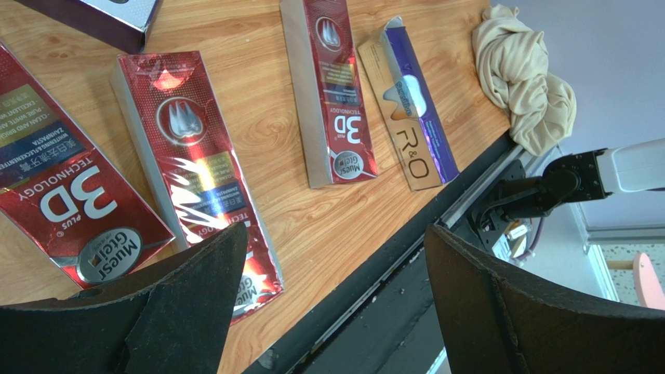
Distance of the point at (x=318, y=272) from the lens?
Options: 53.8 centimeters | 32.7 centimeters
32.7 centimeters

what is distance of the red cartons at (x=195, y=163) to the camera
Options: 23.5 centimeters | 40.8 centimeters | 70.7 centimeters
23.5 centimeters

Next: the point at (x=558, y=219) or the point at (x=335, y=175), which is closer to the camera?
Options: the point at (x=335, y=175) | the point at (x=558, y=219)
the point at (x=335, y=175)

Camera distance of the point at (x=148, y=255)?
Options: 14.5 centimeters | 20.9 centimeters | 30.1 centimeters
20.9 centimeters

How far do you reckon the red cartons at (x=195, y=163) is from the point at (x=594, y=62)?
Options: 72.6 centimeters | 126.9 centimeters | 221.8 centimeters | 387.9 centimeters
72.6 centimeters

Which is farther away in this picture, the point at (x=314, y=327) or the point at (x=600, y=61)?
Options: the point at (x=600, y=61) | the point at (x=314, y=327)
the point at (x=600, y=61)

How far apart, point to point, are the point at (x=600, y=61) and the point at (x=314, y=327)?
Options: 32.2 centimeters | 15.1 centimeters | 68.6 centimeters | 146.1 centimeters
68.6 centimeters

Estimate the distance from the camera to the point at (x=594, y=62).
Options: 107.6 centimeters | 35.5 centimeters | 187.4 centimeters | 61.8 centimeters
61.8 centimeters

